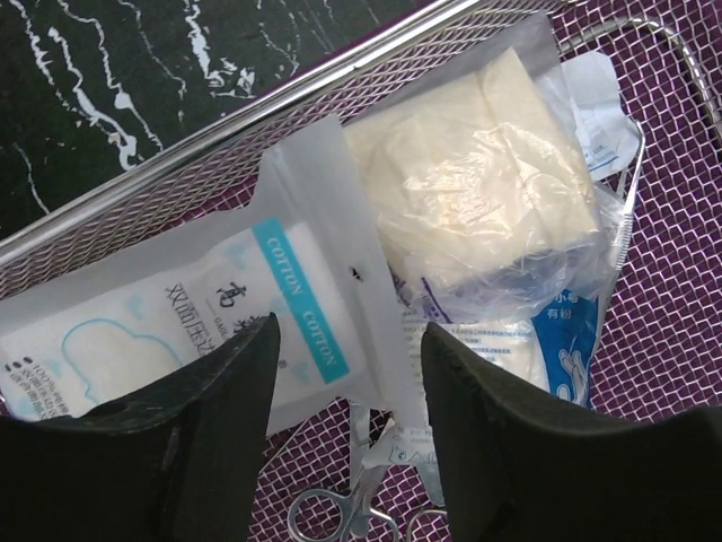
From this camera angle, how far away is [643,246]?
189 mm

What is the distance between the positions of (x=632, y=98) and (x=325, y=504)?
0.22m

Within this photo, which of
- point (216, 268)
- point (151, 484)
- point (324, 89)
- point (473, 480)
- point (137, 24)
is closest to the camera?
point (151, 484)

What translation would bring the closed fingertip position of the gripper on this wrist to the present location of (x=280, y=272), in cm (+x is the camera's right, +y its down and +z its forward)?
(-2.3, -1.9, 0.2)

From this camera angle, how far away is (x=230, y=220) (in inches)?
5.92

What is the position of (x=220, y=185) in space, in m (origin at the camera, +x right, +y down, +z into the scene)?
(-0.049, -0.033, 0.165)

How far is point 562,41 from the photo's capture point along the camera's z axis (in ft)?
0.58

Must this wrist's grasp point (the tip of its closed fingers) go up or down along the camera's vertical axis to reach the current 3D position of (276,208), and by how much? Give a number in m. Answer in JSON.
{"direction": "up", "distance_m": 0.042}

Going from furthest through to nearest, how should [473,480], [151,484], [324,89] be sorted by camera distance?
[324,89] → [473,480] → [151,484]

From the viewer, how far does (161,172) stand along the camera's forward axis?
12.6 centimetres

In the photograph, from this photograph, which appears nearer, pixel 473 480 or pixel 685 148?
pixel 473 480

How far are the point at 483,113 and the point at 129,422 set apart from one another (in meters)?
0.14

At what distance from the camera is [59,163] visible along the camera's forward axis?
18.9 cm

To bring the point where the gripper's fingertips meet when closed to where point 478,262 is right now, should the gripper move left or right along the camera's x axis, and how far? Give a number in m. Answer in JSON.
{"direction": "right", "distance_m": 0.046}

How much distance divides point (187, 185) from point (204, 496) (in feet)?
0.33

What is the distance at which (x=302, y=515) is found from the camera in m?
0.20

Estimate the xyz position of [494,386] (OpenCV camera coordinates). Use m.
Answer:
(0.028, 0.023, 0.088)

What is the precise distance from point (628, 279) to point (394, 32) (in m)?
0.15

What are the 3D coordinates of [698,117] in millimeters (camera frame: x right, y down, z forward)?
(144, -65, 182)

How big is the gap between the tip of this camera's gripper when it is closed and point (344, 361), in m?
0.02

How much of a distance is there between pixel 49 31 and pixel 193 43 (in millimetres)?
61

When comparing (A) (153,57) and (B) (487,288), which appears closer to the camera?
(B) (487,288)

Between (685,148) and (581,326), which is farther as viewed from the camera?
(685,148)

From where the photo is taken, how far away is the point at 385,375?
0.17 m

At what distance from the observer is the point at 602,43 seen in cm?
18.0

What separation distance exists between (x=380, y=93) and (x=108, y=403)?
126 mm

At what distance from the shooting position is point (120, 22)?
182 mm
